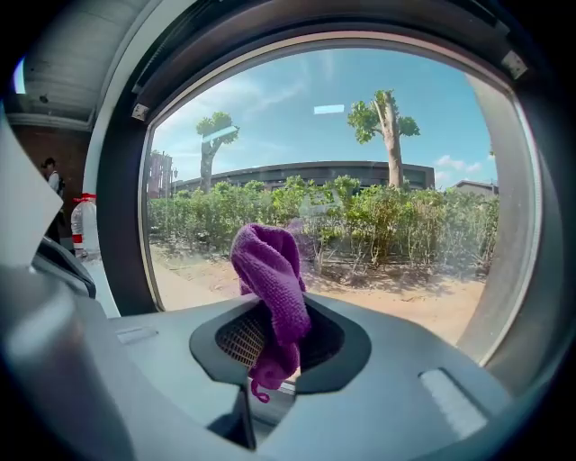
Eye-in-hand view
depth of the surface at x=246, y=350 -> 6.6 cm or so.
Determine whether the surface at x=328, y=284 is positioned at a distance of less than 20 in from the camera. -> no
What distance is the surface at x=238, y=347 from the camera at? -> Roughly 6.1 cm from the viewpoint.
